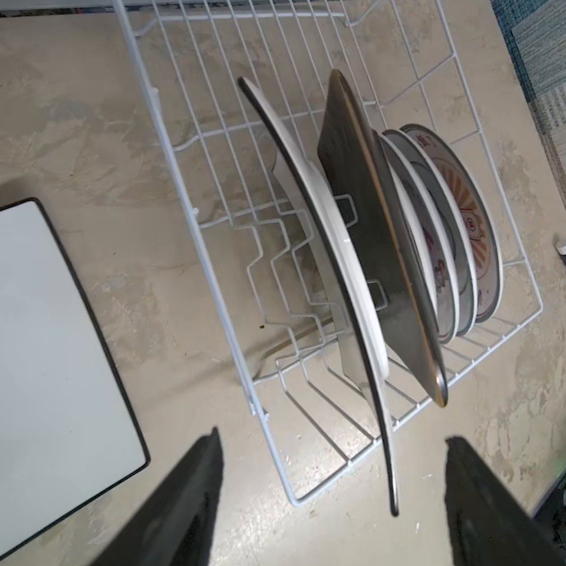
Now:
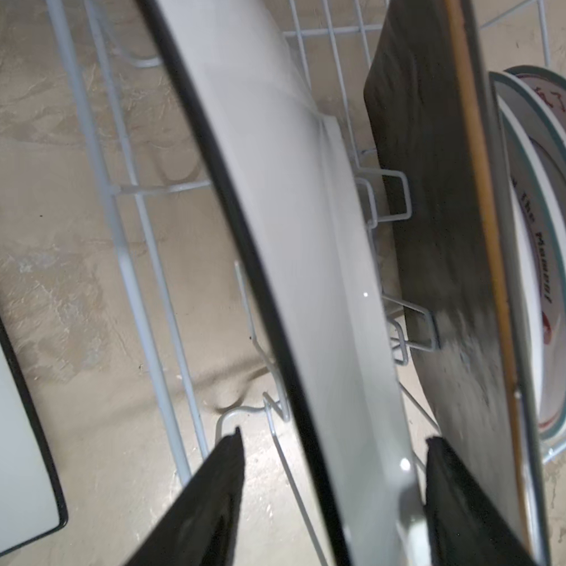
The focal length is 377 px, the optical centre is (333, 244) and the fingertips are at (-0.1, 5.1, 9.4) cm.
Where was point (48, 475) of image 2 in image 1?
[136, 433]
